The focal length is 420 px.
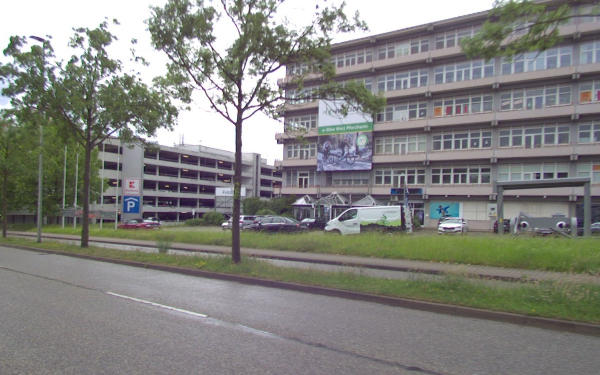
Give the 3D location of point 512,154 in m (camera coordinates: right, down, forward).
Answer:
(24.07, -3.57, 50.89)

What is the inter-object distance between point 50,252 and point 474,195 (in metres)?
47.5

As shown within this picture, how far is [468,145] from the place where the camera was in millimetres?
54344

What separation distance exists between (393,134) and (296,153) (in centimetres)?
1540

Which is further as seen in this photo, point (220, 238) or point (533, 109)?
point (533, 109)

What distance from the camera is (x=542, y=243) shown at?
16.7 metres

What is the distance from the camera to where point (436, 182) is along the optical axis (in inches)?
2583

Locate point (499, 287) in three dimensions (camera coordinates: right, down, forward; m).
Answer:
(3.63, 1.79, 8.04)

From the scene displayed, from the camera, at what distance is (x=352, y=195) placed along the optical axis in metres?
59.7

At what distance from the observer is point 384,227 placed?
23.2 metres

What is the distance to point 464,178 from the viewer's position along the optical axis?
6382cm

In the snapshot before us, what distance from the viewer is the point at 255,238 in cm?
2381

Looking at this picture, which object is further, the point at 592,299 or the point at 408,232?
the point at 408,232

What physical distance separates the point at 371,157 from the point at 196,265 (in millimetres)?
48637

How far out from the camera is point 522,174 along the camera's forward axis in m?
51.4

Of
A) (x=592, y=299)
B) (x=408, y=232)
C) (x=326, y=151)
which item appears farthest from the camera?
(x=326, y=151)

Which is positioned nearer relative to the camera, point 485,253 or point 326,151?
point 485,253

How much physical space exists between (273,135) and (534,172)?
35312 mm

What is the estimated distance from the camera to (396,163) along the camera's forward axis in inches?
2254

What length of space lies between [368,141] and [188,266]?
49.3m

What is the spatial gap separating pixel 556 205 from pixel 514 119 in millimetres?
10375

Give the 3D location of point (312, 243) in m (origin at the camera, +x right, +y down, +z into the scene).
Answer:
(0.54, 2.62, 19.92)

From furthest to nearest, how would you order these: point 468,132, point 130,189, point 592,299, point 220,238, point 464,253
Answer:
point 130,189
point 468,132
point 220,238
point 464,253
point 592,299
